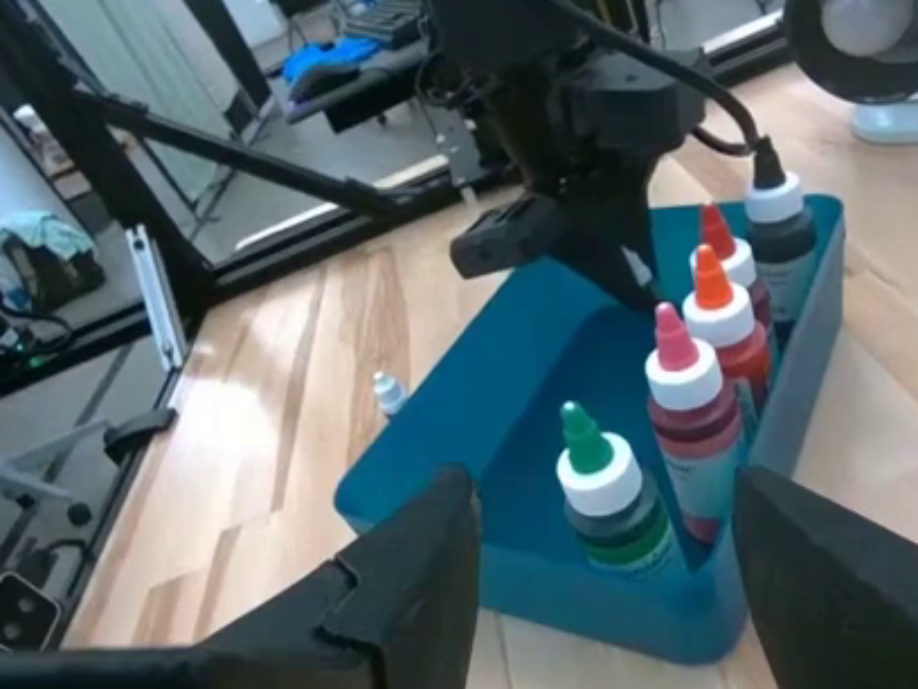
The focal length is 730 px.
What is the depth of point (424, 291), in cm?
63.6
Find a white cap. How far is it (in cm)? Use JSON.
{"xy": [604, 489], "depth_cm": 24.7}
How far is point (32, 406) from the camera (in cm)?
304.1
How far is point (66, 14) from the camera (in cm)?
396.2
